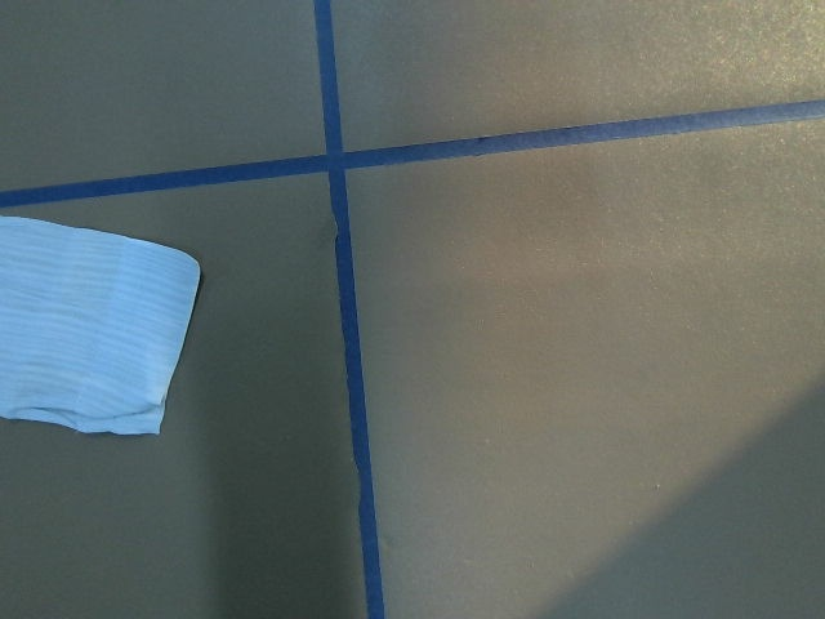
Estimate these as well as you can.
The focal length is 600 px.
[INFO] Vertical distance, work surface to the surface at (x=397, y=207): 0 cm
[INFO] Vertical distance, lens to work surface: 36 cm
